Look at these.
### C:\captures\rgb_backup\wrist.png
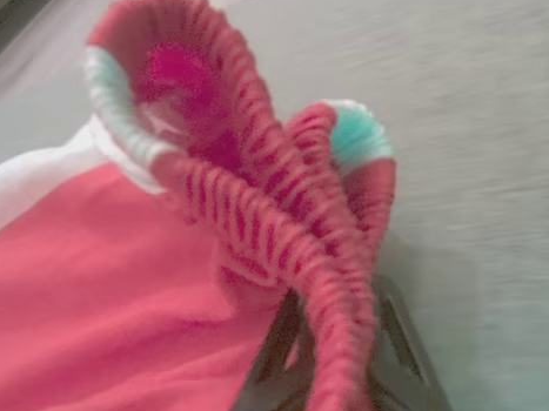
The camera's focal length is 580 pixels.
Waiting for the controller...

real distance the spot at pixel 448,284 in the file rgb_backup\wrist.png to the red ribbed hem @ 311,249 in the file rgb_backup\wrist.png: 1.3 in
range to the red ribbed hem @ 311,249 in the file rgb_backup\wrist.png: 3.8 in
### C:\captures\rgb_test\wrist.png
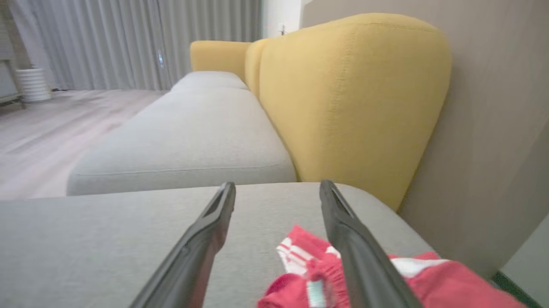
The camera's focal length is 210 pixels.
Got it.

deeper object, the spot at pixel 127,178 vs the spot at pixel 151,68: the spot at pixel 151,68
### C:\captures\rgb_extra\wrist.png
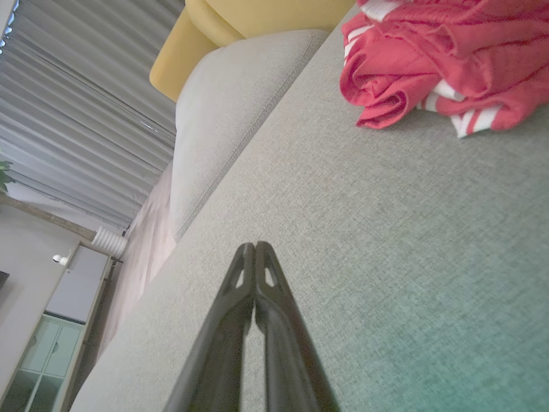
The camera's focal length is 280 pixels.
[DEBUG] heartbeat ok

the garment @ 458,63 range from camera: 5.4 in
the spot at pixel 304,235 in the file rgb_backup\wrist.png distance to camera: 3.9 in
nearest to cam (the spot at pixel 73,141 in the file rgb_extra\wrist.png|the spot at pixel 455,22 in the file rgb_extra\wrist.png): the spot at pixel 455,22 in the file rgb_extra\wrist.png
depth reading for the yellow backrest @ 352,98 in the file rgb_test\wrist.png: 17.4 in
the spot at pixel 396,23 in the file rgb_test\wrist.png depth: 16.0 in
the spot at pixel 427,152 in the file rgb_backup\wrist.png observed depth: 5.6 in
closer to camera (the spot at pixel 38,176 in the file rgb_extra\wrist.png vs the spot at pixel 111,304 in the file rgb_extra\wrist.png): the spot at pixel 111,304 in the file rgb_extra\wrist.png
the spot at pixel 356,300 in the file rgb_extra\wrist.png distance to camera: 5.6 in
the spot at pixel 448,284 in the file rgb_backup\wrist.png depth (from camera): 4.4 in
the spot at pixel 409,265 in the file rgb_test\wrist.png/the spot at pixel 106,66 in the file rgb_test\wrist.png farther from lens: the spot at pixel 106,66 in the file rgb_test\wrist.png
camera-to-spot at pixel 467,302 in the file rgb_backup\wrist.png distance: 4.2 in
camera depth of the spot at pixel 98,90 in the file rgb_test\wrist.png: 116.7 in
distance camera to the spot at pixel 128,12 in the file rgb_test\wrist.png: 105.2 in
